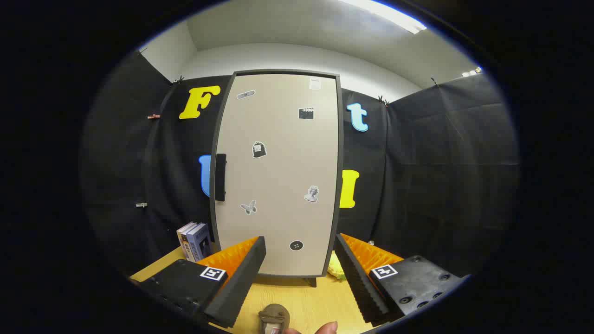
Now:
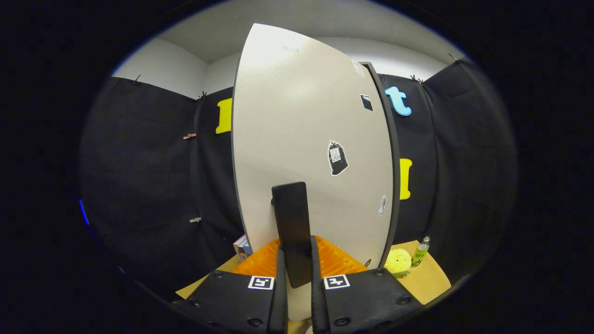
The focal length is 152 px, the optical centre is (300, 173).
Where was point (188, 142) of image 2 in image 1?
[150, 123]
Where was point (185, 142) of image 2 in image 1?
[148, 122]
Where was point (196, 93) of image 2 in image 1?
[174, 77]
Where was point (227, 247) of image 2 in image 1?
[168, 234]
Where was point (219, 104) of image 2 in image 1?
[191, 90]
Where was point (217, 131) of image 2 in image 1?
[180, 116]
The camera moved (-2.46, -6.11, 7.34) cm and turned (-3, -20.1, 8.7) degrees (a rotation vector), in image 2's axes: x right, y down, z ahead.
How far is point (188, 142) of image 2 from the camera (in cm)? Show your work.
In image 1: (150, 123)
Lens distortion: too large to triangulate
Depth by eye ≈ 83.9 cm
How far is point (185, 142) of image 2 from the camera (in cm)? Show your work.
In image 1: (148, 122)
Lens distortion: too large to triangulate
Depth by eye ≈ 81.6 cm
